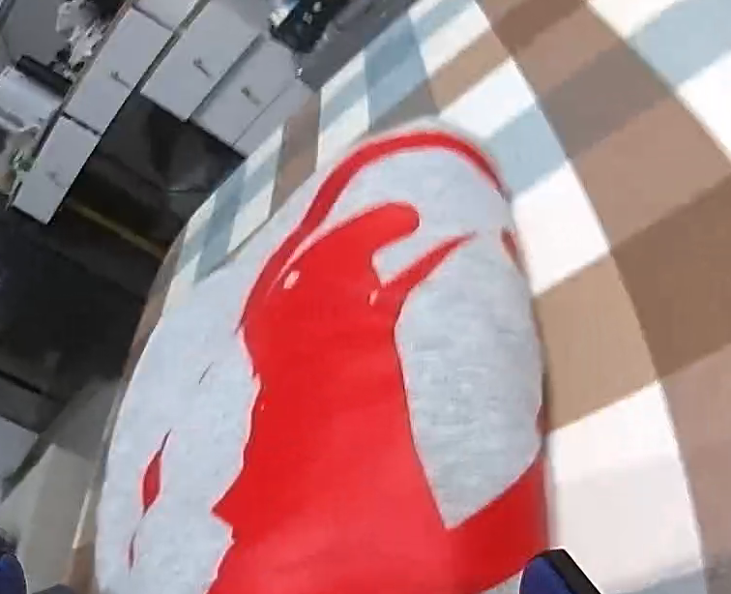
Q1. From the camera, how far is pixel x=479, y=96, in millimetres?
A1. 333 mm

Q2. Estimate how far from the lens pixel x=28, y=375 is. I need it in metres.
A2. 2.206 m

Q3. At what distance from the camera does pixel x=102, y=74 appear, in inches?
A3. 52.3 in

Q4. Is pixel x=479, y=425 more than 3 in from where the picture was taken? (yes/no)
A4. Yes

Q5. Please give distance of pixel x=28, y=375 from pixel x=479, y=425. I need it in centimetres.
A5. 252.7 cm

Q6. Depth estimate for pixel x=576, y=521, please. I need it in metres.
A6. 0.158 m

